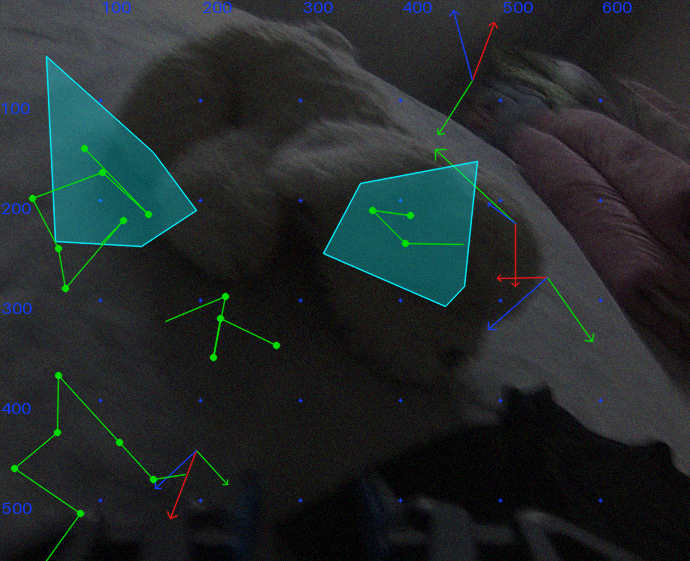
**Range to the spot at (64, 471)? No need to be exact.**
12 cm

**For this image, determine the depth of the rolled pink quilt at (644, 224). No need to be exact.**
83 cm

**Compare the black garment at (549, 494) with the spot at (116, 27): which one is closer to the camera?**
The black garment at (549, 494)

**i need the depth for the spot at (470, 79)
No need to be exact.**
200 cm

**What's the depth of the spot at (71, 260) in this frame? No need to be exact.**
19 cm

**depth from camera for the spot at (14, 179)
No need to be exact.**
21 cm

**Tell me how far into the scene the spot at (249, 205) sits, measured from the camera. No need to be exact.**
23 cm

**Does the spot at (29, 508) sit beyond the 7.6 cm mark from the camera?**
Yes

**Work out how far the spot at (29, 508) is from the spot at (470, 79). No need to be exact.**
221 cm

